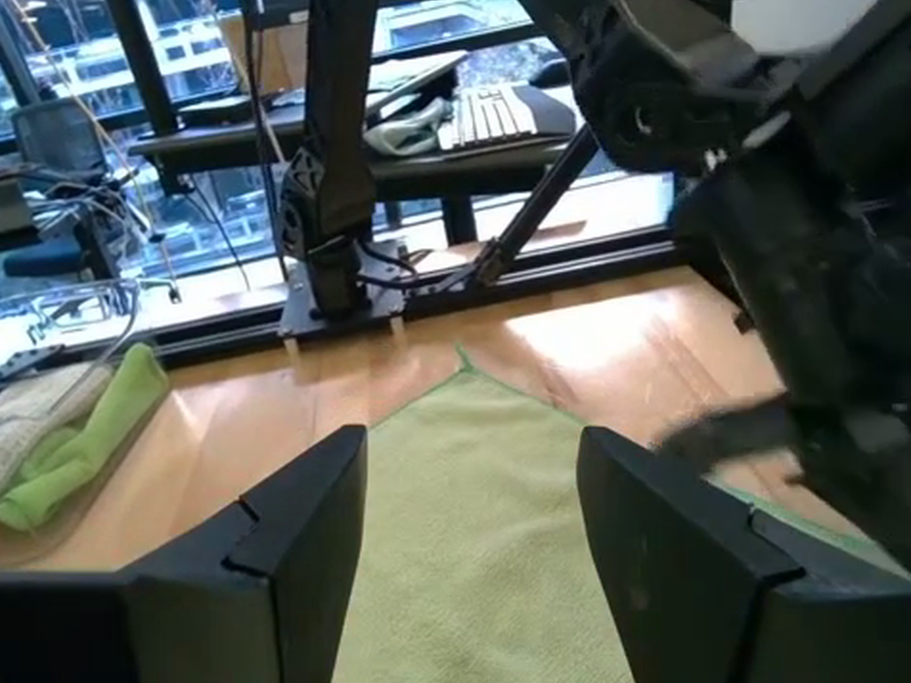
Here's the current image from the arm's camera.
State the gripper-frame displacement from the fingertips to the bright green towel near column 66, row 460. Measure in centimetres. left: 27.6 centimeters / down: 17.8 centimeters / forward: 30.4 centimeters
How far forward along the tool axis does the pale olive-green towel near column 479, row 609 sit relative to the gripper's fingertips in centimetres? 16.4 centimeters
